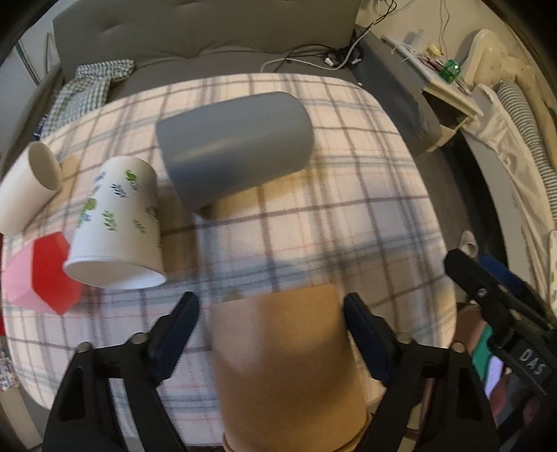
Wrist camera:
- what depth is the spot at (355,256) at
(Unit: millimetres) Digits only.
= 172
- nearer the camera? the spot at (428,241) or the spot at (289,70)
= spot at (428,241)
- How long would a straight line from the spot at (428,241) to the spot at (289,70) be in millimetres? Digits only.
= 642
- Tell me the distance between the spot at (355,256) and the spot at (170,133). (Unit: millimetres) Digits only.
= 165
